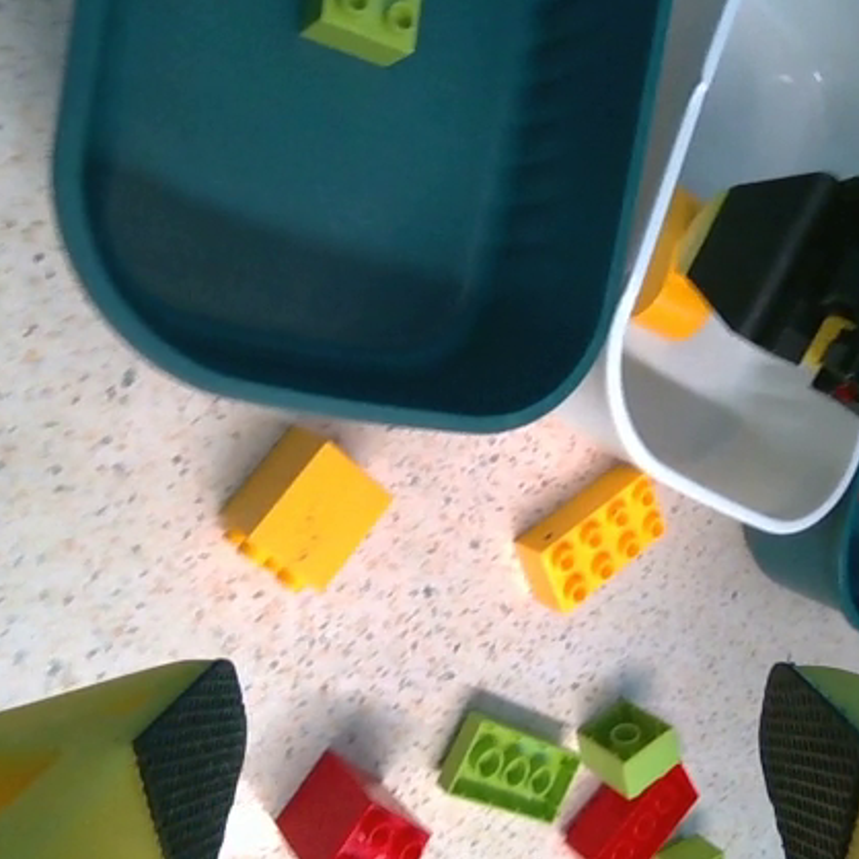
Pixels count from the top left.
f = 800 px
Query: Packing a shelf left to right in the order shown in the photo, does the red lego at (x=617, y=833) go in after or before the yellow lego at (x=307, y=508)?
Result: After
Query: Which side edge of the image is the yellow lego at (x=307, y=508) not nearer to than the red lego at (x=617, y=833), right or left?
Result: Right
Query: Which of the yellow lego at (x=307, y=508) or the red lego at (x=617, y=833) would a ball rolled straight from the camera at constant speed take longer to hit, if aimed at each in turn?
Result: The red lego
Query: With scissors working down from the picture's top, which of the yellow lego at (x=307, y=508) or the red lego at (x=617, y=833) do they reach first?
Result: The yellow lego
